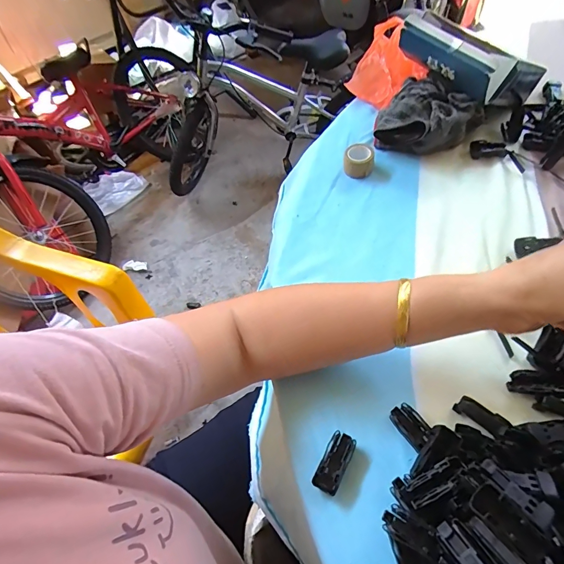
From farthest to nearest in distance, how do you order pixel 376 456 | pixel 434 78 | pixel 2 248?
pixel 2 248, pixel 434 78, pixel 376 456

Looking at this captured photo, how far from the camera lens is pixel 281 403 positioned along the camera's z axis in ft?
1.096

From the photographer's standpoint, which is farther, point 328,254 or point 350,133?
point 350,133

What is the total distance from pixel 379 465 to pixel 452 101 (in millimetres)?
452

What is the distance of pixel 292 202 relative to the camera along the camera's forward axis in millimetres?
475

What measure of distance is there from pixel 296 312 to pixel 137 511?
175 millimetres

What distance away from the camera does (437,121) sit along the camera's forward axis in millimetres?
454

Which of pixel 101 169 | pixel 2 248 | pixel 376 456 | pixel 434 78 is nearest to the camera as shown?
pixel 376 456

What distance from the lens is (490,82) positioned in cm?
43.2

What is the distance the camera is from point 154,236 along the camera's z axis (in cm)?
163.7

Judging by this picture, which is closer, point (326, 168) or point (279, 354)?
point (279, 354)

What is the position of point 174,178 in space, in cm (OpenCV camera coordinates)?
(-47.0, -45.3, 162.9)

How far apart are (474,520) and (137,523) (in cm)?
21.3

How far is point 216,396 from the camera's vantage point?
0.312m

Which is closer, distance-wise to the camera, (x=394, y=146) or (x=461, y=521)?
(x=461, y=521)

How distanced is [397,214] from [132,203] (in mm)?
1584

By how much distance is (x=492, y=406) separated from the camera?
315 mm

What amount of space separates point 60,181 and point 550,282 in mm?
1608

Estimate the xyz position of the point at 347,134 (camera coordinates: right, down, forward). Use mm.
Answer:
(95, -213, 540)

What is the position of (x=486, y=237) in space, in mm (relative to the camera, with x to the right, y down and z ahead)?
(230, -50, 416)

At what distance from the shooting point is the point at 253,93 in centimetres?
159.2

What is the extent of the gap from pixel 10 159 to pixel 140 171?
613 millimetres

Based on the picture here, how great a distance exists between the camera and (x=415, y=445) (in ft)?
0.973
